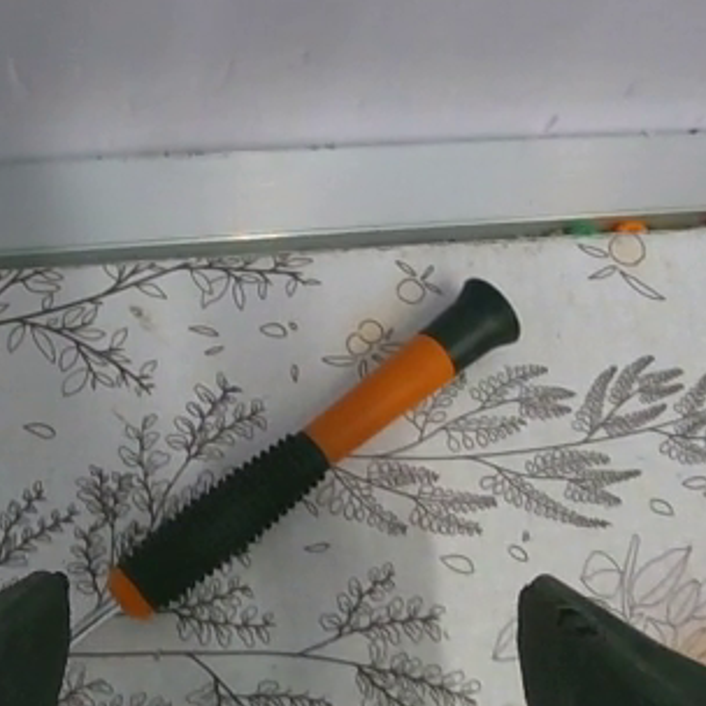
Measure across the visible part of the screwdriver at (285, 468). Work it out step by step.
Physical size ≈ 1.1 cm
Edges: (270, 448), (307, 496)
Size in pixels = √((307 - 270)² + (496 - 448)²) = 61 px
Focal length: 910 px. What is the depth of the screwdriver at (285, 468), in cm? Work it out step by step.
Depth = focal length × physical size / size in pixels = 910 × 1.1 / 61 = 16.4 cm
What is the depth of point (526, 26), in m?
0.184
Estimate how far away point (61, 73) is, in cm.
17.5
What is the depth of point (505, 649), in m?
0.183
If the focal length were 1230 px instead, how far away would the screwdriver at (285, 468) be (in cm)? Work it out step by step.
Depth = focal length × physical size / size in pixels = 1230 × 1.1 / 61 = 22.2 cm
